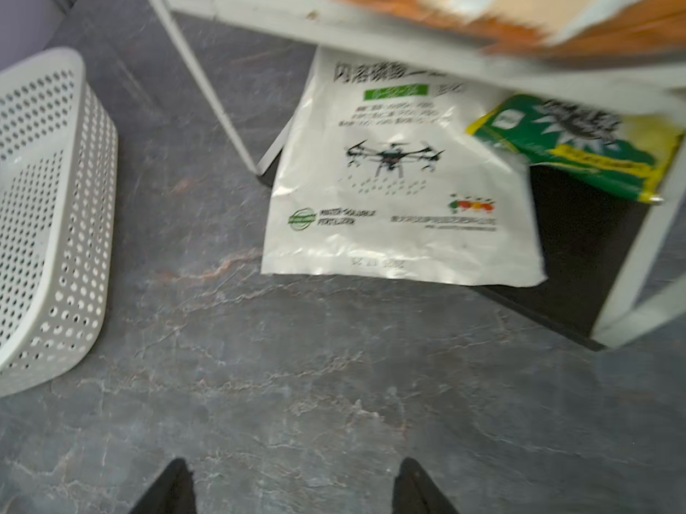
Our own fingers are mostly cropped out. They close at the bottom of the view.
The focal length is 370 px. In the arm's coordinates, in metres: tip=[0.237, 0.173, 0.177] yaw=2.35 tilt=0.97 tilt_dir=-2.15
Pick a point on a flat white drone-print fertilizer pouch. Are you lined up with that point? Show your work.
Flat white drone-print fertilizer pouch: pixel (398, 170)
Where the gripper would land if it went straight down: (367, 478)
Gap right in the image: about 0.046 m
Gap up in the image: about 0.203 m
Image right, in the arm's axes = (cos(yaw), sin(yaw)) = (cos(2.35), sin(2.35)) = (-0.703, 0.711)
Image up, in the arm's axes = (-sin(yaw), cos(yaw)) = (-0.711, -0.703)
Move = gap right * image right + gap up * image up = 0.046 * (-0.703, 0.711) + 0.203 * (-0.711, -0.703) = (-0.177, -0.110) m
New position = tip + move = (0.237, 0.173) + (-0.177, -0.110) = (0.060, 0.063) m
Distance to move = sqrt((-0.177)^2 + (-0.110)^2) = 0.208 m
Lined up (within 0.02 m)? 0.208 >= 0.02, so no
